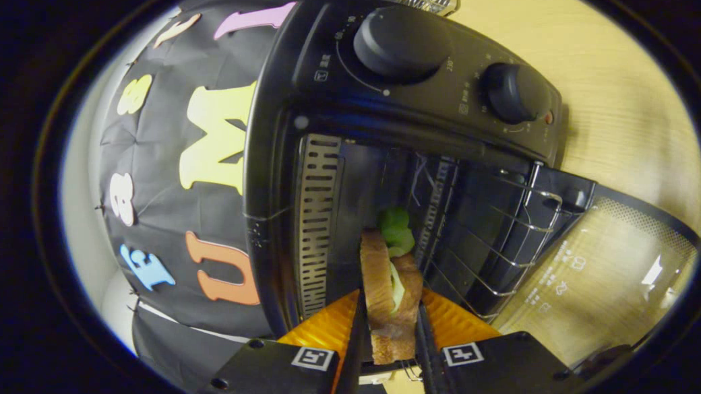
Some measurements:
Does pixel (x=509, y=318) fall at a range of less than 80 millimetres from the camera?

Nope

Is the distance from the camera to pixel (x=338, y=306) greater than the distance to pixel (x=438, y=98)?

Yep

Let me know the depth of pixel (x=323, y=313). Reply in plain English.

I'd say 107 millimetres.

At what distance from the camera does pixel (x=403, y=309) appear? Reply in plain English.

That's 103 millimetres.

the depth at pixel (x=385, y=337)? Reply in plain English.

The depth is 101 millimetres.

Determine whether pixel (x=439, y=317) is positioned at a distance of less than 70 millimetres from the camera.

Nope

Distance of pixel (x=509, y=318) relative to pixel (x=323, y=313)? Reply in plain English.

~154 millimetres

